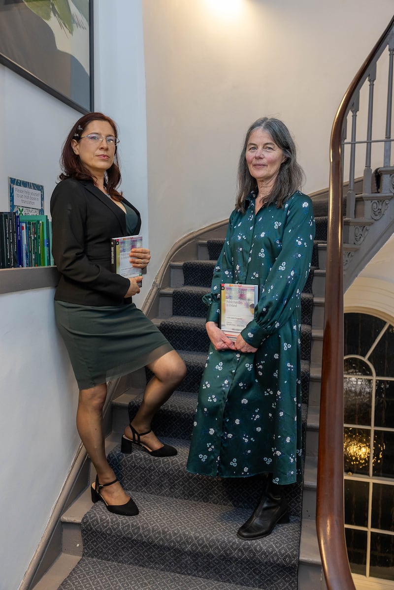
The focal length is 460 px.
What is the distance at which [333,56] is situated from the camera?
4.15 meters

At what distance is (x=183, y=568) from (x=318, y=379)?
39.7 inches

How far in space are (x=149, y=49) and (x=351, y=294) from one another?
3180 millimetres

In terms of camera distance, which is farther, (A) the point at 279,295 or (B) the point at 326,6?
(B) the point at 326,6

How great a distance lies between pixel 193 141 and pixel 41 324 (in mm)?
2565

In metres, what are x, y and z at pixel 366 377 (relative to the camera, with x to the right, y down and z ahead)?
(1.77, 0.87, 4.86)

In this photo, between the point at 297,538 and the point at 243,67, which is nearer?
the point at 297,538

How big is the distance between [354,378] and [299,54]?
3.22m

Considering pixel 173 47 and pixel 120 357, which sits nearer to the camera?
pixel 120 357

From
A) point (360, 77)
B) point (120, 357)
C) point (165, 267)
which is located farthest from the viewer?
point (165, 267)

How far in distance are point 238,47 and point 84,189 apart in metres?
2.96

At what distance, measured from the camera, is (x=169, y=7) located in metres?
3.13

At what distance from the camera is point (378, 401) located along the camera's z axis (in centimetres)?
481

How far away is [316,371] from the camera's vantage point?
2.27m

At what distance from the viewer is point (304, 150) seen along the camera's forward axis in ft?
13.9

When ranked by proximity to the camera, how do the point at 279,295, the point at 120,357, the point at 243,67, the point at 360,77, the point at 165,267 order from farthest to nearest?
1. the point at 243,67
2. the point at 165,267
3. the point at 360,77
4. the point at 120,357
5. the point at 279,295

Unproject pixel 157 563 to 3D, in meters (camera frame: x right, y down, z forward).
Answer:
(-0.16, 1.05, 1.82)

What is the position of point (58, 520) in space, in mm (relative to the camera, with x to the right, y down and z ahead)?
(-563, 918, 1884)

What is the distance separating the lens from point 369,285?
15.7 feet

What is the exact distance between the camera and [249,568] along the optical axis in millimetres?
1693

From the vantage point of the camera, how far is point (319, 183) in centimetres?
423

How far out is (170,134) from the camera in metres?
3.33

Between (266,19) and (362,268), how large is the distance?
8.68 ft
